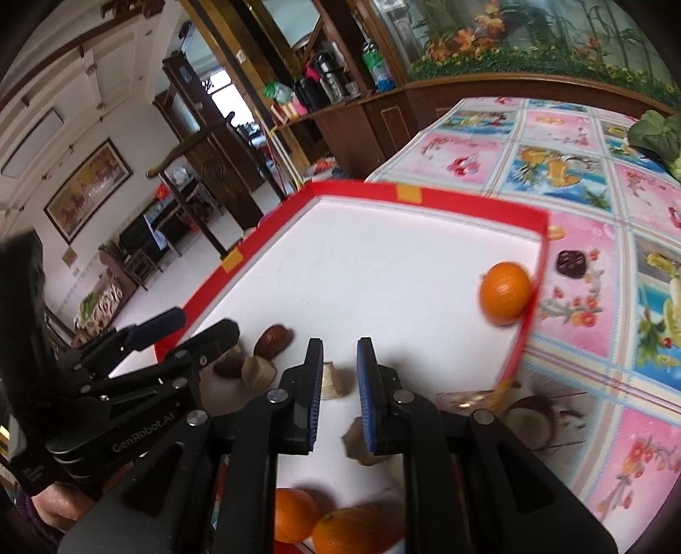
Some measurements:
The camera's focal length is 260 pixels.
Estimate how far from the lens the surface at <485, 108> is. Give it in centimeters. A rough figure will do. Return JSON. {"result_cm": 36}
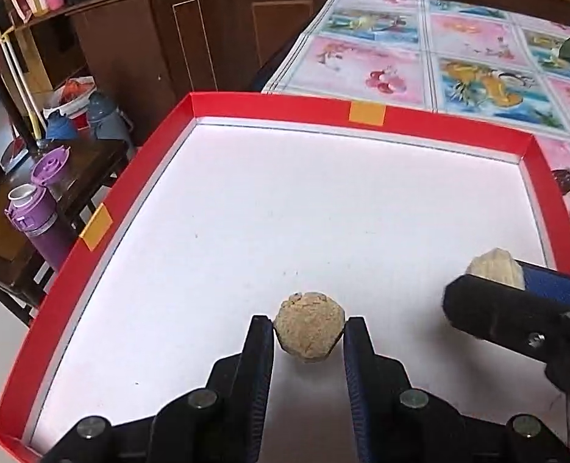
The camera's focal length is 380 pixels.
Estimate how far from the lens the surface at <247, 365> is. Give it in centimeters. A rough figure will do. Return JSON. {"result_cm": 9}
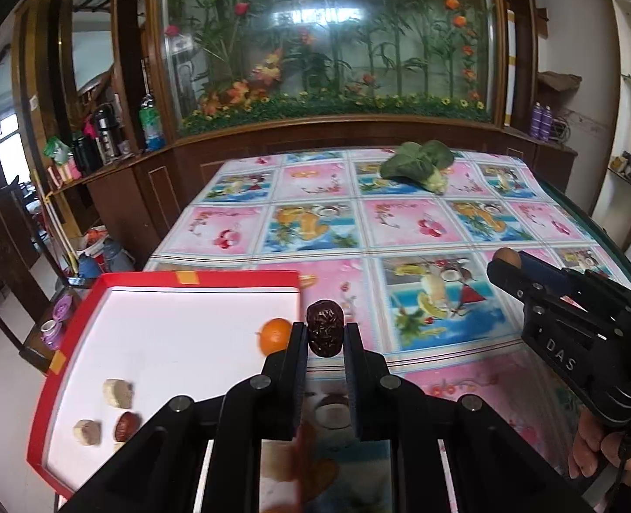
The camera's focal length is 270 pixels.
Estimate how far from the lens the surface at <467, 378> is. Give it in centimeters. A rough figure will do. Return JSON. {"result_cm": 18}
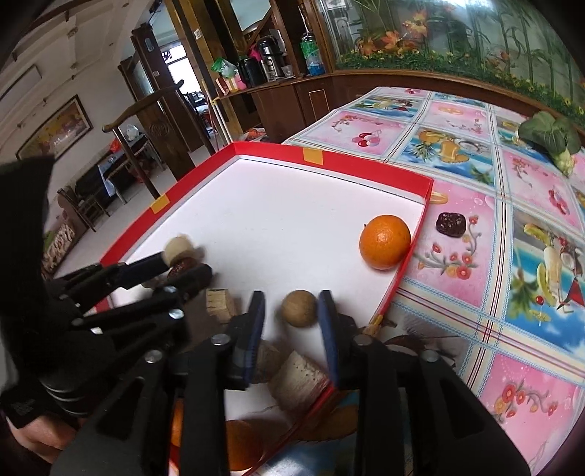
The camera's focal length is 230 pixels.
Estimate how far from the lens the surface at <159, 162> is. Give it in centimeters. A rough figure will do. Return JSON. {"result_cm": 309}
